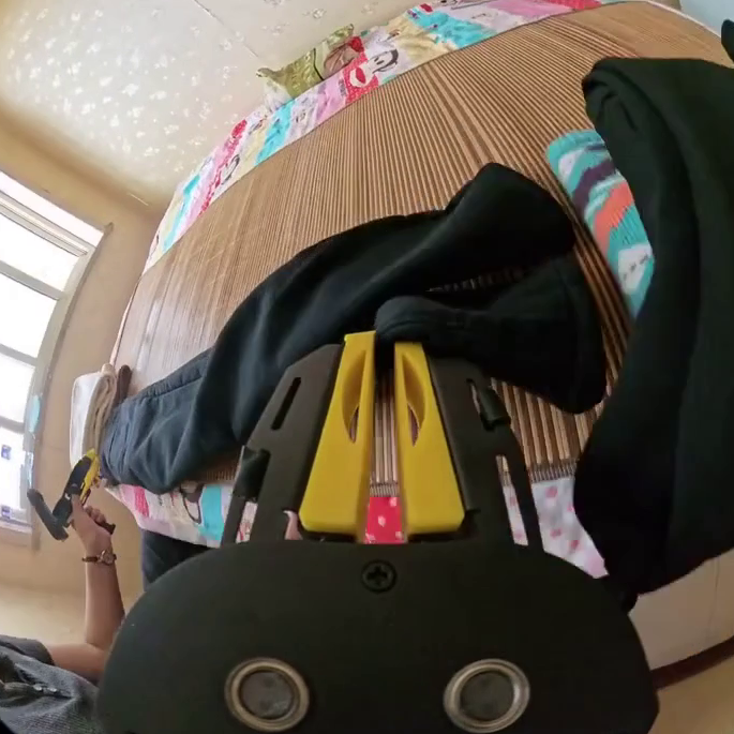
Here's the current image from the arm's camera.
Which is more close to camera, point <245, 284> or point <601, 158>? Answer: point <601, 158>
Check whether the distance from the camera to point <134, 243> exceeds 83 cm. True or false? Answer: true
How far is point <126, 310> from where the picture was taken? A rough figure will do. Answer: about 104 cm
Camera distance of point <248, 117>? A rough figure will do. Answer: about 100 cm
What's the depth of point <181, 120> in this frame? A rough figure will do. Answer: about 99 cm
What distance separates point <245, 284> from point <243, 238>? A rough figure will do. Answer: about 14 cm
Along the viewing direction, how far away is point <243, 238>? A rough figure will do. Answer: about 55 cm
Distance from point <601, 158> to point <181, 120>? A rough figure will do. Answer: about 172 cm
